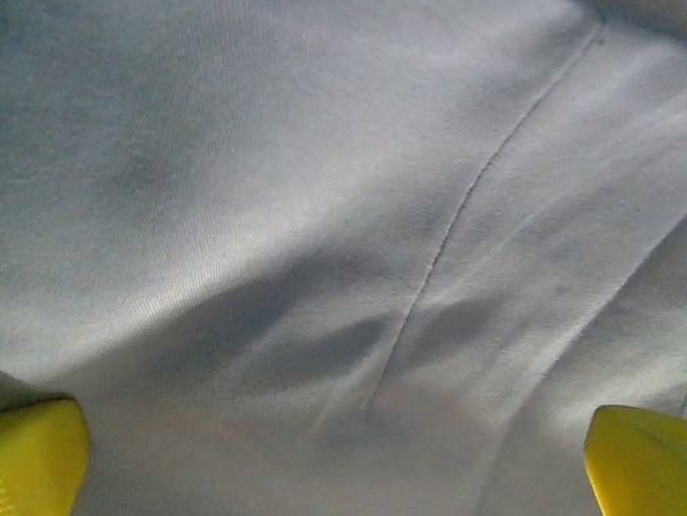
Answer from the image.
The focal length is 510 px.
Prompt: What's the camera's distance to the spot at pixel column 241, row 118? Answer in centimetres. Round it. Write numbers in words.
Response: Nine centimetres.

Prompt: Compute the depth of the spot at pixel column 487, row 435 in camera coordinates. Answer in centimetres. Round it. Write numbers in words.
Response: Sixteen centimetres.

Prompt: Please report the distance between the lens and the spot at pixel column 602, row 301. Answer in centimetres. Round it. Write numbers in words.
Response: Seventeen centimetres.

Prompt: Ranking the spot at pixel column 390, row 7 and the spot at pixel column 648, row 232 by distance from the camera, which comes out farther?
Response: The spot at pixel column 648, row 232.

Prompt: Depth estimate for the spot at pixel column 641, row 422, please. Answer in centimetres. Round it. Write numbers in words.
Response: Eight centimetres.

Prompt: The spot at pixel column 300, row 187: less than 5 centimetres from camera?
Response: No.

